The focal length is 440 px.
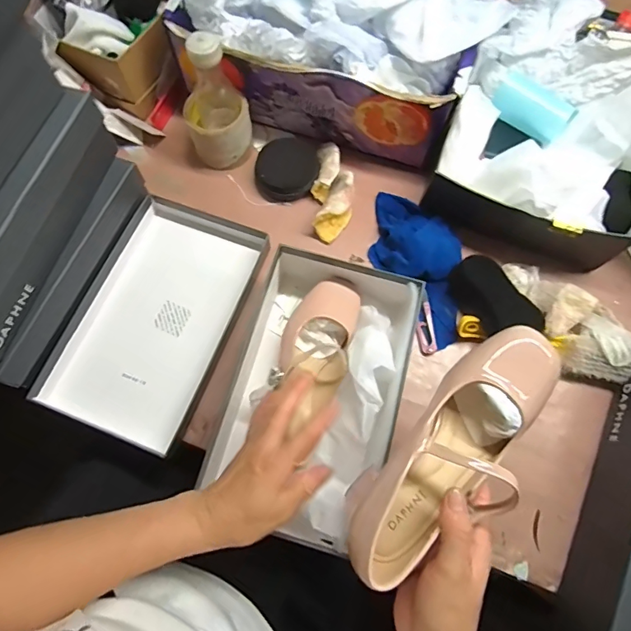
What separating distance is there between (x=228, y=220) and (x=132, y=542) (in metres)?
0.41

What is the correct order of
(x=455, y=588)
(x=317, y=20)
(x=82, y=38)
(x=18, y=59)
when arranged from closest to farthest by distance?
(x=455, y=588) < (x=18, y=59) < (x=317, y=20) < (x=82, y=38)

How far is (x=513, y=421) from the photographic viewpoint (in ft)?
1.20

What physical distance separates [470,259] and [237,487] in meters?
0.40

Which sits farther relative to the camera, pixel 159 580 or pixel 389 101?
pixel 389 101

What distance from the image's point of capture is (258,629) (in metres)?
0.42

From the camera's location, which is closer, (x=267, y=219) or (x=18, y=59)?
(x=18, y=59)

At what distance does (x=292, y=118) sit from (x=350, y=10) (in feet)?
0.52

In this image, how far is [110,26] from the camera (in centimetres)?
63.3

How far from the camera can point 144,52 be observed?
615 millimetres

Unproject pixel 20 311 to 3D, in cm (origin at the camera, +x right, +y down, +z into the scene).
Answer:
(-32.1, -0.6, 47.3)

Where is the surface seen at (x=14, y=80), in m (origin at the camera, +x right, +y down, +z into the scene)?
(-0.279, -0.218, 0.392)

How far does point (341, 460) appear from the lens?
478 millimetres

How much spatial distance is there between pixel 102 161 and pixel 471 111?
480 mm

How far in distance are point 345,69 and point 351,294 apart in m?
0.28

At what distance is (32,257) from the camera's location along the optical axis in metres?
0.46

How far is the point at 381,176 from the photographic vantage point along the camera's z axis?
27.28 inches

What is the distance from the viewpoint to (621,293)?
2.013 feet

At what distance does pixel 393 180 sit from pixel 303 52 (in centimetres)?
22.9

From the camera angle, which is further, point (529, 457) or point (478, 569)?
point (529, 457)

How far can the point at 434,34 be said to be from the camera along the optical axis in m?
0.53

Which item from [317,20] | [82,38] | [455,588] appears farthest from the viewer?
[82,38]

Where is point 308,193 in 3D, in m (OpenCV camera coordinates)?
(-0.010, -0.180, 0.642)
